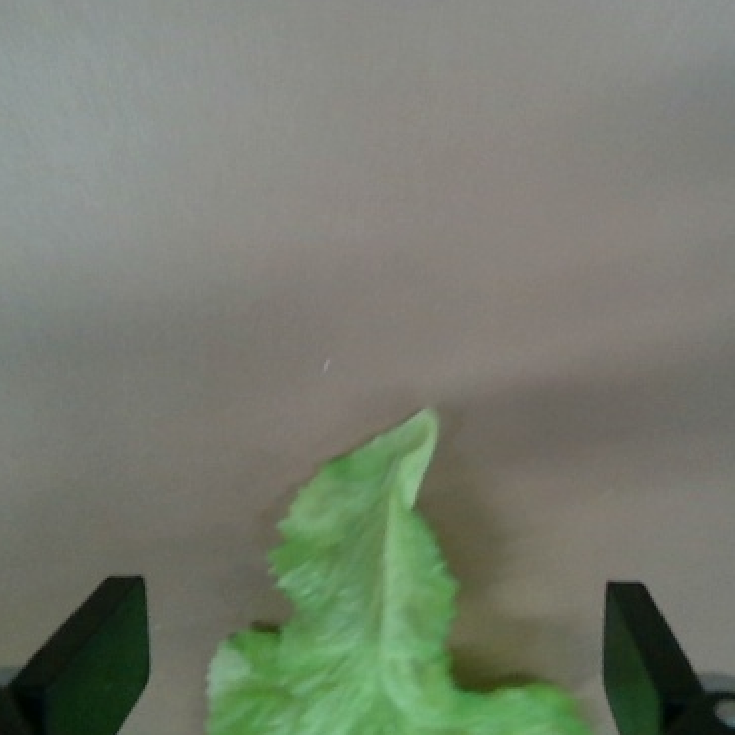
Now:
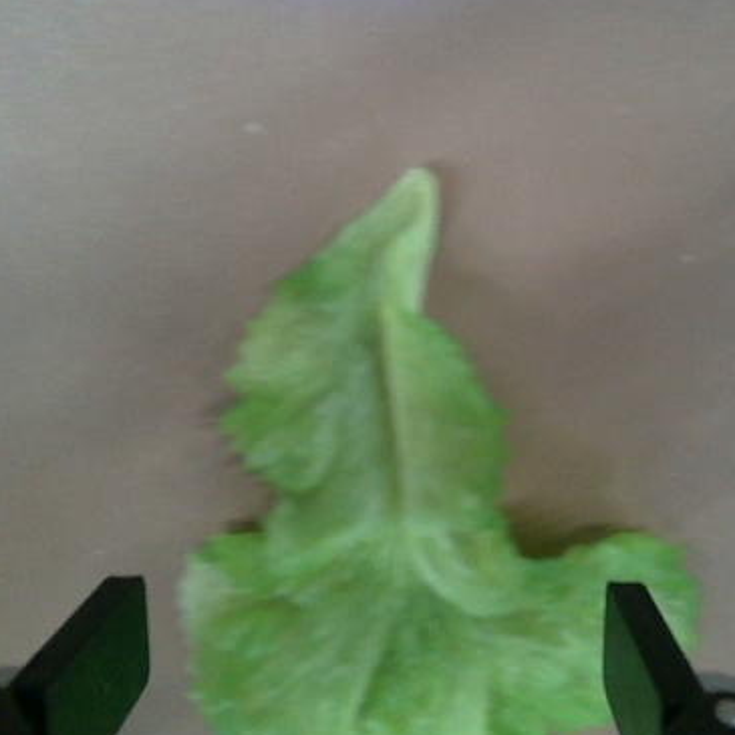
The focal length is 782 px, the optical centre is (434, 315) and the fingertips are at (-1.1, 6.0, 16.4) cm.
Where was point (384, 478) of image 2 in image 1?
[369, 613]
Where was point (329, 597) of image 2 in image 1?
[316, 691]
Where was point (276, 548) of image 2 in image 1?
[287, 649]
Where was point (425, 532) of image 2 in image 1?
[393, 657]
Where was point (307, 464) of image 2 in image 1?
[318, 592]
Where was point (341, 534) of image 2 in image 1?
[333, 647]
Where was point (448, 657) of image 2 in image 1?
out of view
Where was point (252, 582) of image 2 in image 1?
[264, 671]
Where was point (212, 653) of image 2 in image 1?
[224, 718]
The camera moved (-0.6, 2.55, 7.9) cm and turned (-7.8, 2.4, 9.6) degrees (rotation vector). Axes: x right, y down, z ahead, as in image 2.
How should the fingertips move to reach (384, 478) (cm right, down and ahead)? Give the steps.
Same point in image 1: (369, 613)
Lens distortion: small
With the camera's turn undone = (369, 613) rotated by (7.8, -2.4, -9.6) degrees = (379, 507)
Shift in y = 507 - 478 = 29 px
Pixels from centre = 507 - 315 = 192 px
Depth = (focal length * move down - pixels from centre * move ahead) / shift = (782 * 2.55 - 192 * 7.9) / 29 = (1994.1 - 1516.8) / 29 = 477.3 / 29 = 16.5 cm
Right of the camera = (x - centre x) * depth / focal length = (384 - 434) * 16.5 / 782 = -1.1 cm
Down from the camera = (y - centre y) * depth / focal length = (478 - 315) * 16.5 / 782 = 3.4 cm
From the fingertips = (right, down, depth) - fingertips = (-1.1, 3.4, 16.5) - (-1.1, 6.0, 16.4) = (0.0, -2.6, 0.1) cm
Would closing now pinch that exact spot? no
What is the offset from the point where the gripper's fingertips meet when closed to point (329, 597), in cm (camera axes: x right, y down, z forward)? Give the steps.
Same point in image 1: (316, 691)
Lens distortion: small
With the camera's turn undone = (316, 691) rotated by (7.8, -2.4, -9.6) degrees = (343, 585)
Shift in x = 343 - 329 = 14 px
Pixels from centre = 343 - 434 = -91 px
Depth = (focal length * move right - pixels from centre * move ahead) / shift = (782 * (-0.6) - (-91) * 7.9) / 14 = (-469.2 - (-718.9)) / 14 = 249.7 / 14 = 17.8 cm
Right of the camera = (x - centre x) * depth / focal length = (329 - 434) * 17.8 / 782 = -2.4 cm
Down from the camera = (y - centre y) * depth / focal length = (597 - 315) * 17.8 / 782 = 6.4 cm
From the fingertips = (right, down, depth) - fingertips = (-2.4, 6.4, 17.8) - (-1.1, 6.0, 16.4) = (-1.3, 0.4, 1.4) cm
Would closing now pinch that exact spot? maybe
